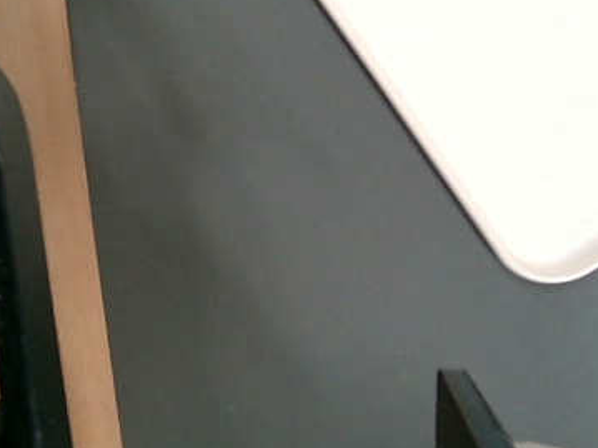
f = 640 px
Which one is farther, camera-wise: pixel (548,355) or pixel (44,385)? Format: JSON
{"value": "pixel (548,355)"}
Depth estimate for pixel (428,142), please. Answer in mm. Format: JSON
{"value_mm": 372}
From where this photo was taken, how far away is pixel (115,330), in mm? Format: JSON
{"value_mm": 428}
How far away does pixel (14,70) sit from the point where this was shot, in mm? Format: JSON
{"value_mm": 198}
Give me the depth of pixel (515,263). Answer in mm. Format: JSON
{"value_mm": 385}
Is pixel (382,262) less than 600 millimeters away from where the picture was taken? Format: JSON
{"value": true}
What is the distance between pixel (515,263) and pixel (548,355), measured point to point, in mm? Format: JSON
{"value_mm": 63}
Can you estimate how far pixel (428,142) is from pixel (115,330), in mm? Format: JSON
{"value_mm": 235}
